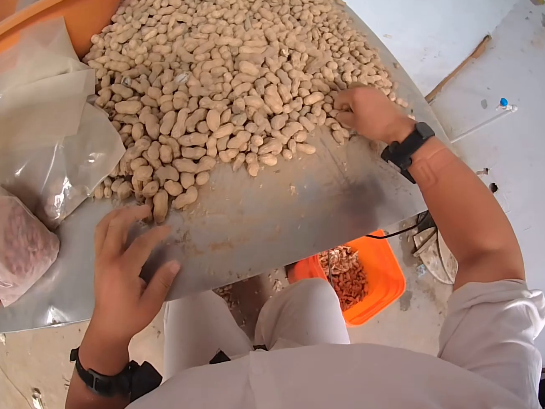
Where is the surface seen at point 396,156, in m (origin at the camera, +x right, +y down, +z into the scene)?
(0.158, -0.063, 0.295)

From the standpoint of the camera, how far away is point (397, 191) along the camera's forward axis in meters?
0.385

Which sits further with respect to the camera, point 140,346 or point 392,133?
point 140,346

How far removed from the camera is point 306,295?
1.920 feet

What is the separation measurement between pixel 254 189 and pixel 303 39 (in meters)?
0.369

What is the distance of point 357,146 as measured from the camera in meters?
0.398

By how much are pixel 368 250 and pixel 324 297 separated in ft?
1.592

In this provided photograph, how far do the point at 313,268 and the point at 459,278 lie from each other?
56.6 cm

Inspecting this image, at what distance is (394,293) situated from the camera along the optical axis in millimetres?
850

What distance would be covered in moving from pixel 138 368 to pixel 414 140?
1.411 feet

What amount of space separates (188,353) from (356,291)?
0.771 m

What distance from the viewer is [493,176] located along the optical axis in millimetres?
1310

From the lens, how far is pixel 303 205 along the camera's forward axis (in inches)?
13.07

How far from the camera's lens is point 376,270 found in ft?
3.149

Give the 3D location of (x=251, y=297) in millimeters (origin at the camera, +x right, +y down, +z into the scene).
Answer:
(-88, 387, 1013)

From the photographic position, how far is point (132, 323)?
0.206 m

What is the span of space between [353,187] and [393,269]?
2.135 ft

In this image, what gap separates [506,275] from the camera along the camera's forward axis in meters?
0.183

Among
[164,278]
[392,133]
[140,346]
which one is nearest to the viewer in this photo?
[164,278]

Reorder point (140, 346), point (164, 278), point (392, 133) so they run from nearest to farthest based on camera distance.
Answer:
point (164, 278)
point (392, 133)
point (140, 346)

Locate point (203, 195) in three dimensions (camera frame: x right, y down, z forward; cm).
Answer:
(-8.8, -1.2, 31.4)

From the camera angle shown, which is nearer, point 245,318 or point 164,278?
point 164,278
